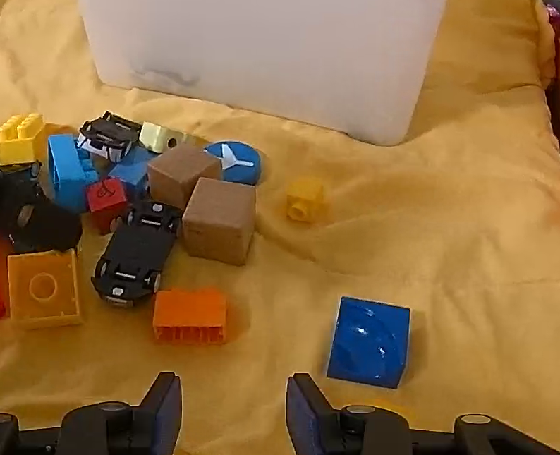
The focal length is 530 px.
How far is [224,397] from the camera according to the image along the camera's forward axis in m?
0.202

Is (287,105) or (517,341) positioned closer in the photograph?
(517,341)

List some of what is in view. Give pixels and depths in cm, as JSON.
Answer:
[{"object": "rumpled yellow cloth", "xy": [436, 225], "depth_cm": 27.5}, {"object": "blue square block", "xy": [370, 343], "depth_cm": 20.9}, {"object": "translucent white plastic bin", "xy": [267, 20], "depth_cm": 29.3}, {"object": "orange ridged brick", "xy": [188, 317], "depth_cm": 21.5}]

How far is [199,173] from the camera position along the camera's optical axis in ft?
0.854

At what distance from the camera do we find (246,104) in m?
0.346

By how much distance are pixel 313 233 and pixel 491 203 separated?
0.110 metres

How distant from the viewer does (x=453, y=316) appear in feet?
0.768

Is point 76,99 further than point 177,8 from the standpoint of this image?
Yes

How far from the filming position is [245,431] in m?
0.190

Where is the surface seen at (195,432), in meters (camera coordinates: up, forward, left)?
(-0.078, 0.187, 0.031)

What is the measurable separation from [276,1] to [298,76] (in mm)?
53

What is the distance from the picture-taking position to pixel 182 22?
31.1cm

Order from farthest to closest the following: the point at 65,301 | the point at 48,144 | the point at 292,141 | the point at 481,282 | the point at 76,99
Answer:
1. the point at 76,99
2. the point at 292,141
3. the point at 48,144
4. the point at 481,282
5. the point at 65,301

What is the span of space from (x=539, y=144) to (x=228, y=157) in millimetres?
215

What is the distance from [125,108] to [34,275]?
16.1 cm

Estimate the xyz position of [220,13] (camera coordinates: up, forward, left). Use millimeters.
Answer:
(129, 297, 34)

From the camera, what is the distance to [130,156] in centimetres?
28.6

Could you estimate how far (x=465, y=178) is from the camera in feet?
1.006
